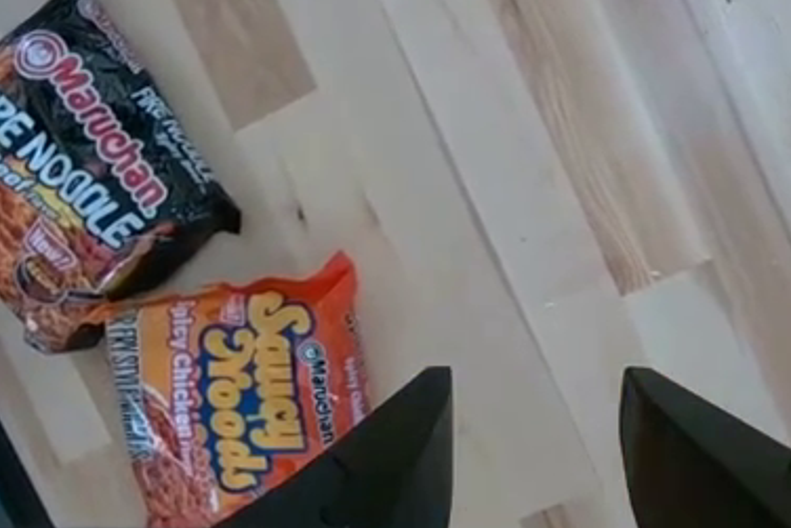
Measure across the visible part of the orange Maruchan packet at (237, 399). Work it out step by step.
Real span ≈ 10.8 cm
Edges: (125, 427), (362, 369)
Span in the image = sqrt((362 - 125)^2 + (427 - 369)^2) = 244 px
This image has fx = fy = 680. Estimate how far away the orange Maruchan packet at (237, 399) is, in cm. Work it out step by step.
Distance = focal length * real span / span in the image = 680 * 10.8 / 244 = 30.1 cm
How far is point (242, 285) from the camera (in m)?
0.331
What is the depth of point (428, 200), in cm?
31.8
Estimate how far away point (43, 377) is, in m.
0.348
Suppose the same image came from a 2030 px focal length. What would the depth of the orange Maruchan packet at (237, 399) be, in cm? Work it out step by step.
Distance = focal length * real span / span in the image = 2030 * 10.8 / 244 = 89.9 cm
